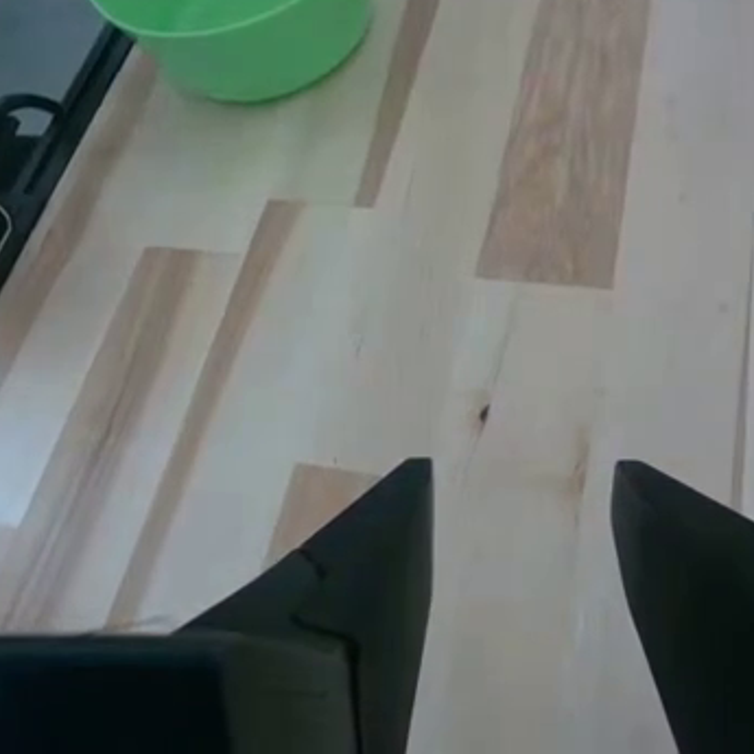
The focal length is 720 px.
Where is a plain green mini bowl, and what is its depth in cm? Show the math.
Location: (245, 29)
Edge pixels: (127, 34), (363, 34)
Size in the image = 363 - 127 = 236 px
Physical size ≈ 9.1 cm
Distance from the camera = focal length * physical size / size in the image = 720 * 9.1 / 236 = 27.8 cm
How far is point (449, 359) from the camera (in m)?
0.23
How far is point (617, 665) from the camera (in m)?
0.19
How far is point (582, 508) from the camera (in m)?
0.21
